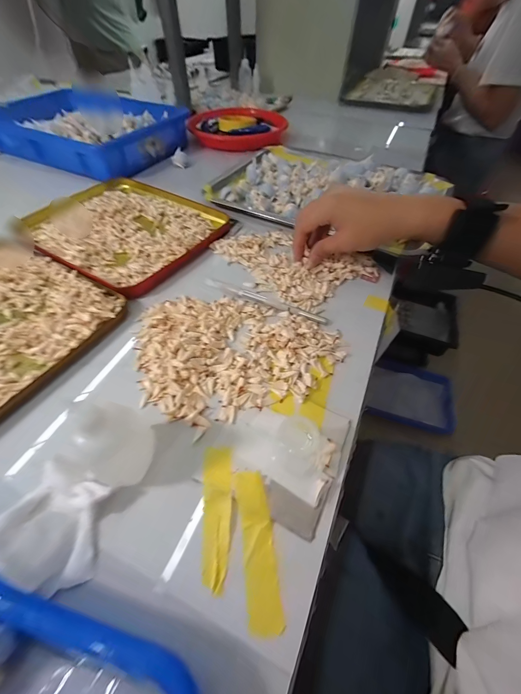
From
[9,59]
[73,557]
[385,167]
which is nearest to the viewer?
[73,557]

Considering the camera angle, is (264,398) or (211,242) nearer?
(264,398)

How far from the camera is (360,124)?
0.756 metres

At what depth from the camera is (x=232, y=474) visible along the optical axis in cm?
20.0

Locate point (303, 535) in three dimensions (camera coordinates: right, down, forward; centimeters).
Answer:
(2.8, 12.3, 18.2)

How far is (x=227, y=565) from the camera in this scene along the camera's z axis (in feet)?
0.563

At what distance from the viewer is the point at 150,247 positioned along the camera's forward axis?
0.364m

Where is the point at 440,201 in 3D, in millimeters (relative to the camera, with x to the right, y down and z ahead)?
(167, -136, 259)

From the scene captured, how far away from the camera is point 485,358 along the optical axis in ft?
2.303

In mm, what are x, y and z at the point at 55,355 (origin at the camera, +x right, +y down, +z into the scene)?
(-190, 7, 258)

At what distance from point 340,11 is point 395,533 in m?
1.066

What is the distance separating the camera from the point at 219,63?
1075 millimetres

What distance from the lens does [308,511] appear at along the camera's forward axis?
0.618 ft

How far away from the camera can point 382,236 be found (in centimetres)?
28.0

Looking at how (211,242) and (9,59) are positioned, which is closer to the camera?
(211,242)

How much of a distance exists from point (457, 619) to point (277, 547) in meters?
0.183

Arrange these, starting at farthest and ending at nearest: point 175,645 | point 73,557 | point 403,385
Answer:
1. point 403,385
2. point 73,557
3. point 175,645

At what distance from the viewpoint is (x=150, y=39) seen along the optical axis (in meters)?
1.315

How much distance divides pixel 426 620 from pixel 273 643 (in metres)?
0.171

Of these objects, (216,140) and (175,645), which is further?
(216,140)

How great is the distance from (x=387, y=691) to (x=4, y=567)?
320 mm

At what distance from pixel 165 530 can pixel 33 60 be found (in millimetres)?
2075

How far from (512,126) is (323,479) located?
1420mm
